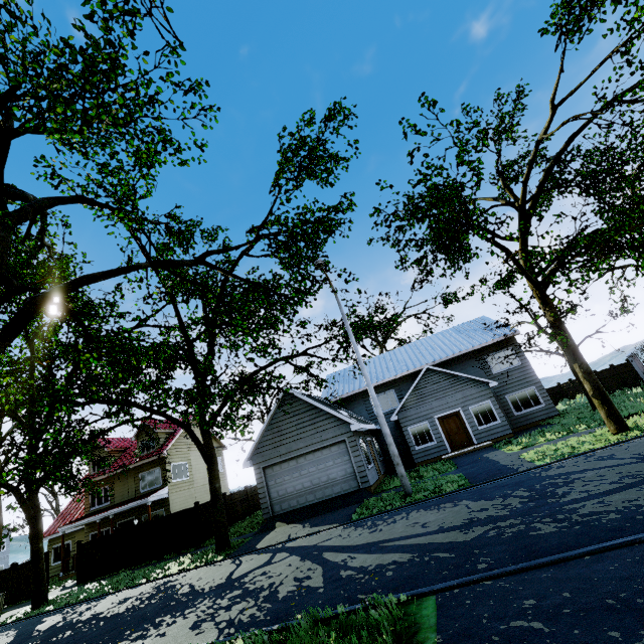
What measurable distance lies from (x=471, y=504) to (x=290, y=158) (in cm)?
1419

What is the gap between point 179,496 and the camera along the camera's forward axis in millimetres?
25219

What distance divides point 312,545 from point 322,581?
3705 millimetres

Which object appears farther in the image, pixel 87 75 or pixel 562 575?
pixel 87 75

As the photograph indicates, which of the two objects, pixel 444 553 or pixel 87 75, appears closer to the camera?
pixel 444 553

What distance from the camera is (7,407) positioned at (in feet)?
37.5

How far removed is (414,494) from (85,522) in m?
24.8

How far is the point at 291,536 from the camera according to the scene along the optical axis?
12695mm

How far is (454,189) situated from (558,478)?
8433 mm

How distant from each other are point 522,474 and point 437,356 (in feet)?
47.2

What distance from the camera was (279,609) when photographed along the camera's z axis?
6.14 meters

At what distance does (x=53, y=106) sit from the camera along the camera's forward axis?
775cm

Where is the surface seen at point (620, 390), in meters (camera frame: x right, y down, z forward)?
(21.44, 4.95, 23.14)

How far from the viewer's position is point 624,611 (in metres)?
3.11

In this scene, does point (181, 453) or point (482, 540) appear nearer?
point (482, 540)

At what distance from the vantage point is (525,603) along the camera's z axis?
12.4ft

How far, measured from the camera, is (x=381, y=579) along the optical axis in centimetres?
595

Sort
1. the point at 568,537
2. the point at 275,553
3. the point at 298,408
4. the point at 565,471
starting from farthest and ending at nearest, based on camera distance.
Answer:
1. the point at 298,408
2. the point at 275,553
3. the point at 565,471
4. the point at 568,537

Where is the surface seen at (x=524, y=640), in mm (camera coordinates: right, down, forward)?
(1989, 3124, 3158)

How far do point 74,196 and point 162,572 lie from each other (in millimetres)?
15768

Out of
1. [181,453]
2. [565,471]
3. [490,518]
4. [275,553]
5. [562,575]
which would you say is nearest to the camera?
[562,575]

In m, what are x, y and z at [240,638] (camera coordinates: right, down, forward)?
(-1.36, 5.31, 5.40)

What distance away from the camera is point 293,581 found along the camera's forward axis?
7461mm
